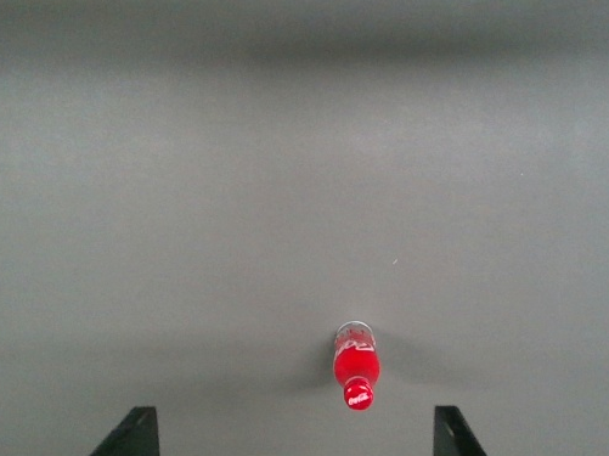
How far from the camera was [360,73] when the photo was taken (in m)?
0.60

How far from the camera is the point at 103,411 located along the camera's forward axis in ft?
2.20

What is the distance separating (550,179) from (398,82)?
224mm

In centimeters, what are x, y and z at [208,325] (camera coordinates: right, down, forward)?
(-12.7, 12.9, 63.9)

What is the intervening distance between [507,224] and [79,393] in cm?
61.2

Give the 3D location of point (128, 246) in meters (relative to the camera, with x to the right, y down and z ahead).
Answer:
(-0.228, 0.024, 0.635)

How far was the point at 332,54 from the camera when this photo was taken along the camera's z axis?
1.963 ft

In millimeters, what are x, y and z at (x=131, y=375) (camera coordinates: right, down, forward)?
(-232, 199, 654)

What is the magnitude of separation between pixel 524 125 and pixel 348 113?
0.22m

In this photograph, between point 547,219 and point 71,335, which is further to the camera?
point 71,335

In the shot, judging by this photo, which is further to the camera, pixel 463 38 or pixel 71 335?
pixel 71 335

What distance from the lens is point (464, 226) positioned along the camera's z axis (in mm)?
607

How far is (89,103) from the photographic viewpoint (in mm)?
621

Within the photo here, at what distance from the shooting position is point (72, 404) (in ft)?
2.19

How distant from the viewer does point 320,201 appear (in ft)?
2.02

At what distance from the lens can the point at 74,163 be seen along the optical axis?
0.63 meters

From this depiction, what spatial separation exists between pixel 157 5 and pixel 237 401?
51.1 cm

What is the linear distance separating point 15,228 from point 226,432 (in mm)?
386

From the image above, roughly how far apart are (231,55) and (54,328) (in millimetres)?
427

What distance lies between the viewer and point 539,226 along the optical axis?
60.0cm

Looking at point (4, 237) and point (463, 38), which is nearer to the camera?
point (463, 38)
